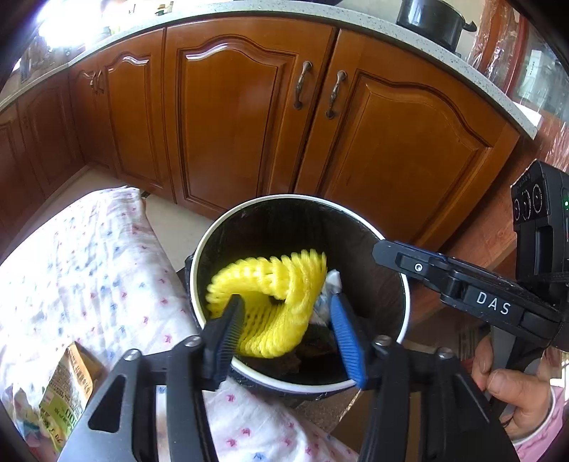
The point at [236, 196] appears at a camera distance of 66 cm.
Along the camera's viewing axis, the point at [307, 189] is 56 cm out.
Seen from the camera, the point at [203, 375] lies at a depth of 6 cm.
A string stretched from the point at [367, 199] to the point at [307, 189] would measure 16 cm.
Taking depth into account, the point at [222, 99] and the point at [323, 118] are 25 cm apart.
